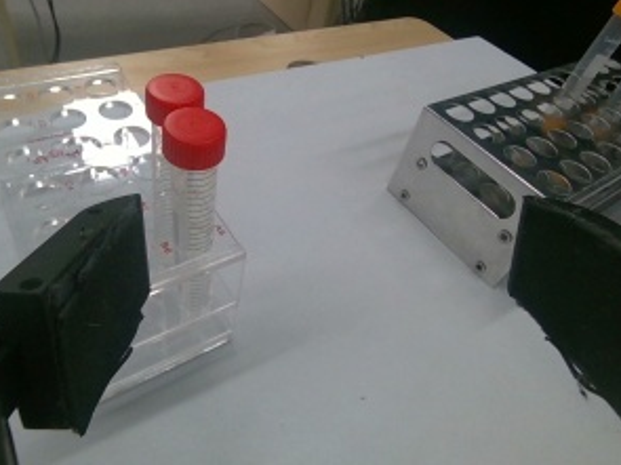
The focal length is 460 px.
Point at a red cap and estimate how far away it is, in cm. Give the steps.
Pixel: (194, 144)
Opposite edges: (165, 138), (226, 138)
Span in the image = 226 - 165 = 61 px
Physical span ≈ 1.9 cm
Depth = focal length × physical span / span in the image = 460 × 1.9 / 61 = 14.3 cm
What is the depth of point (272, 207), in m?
0.31
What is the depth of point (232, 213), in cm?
29.6
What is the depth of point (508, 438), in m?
0.22
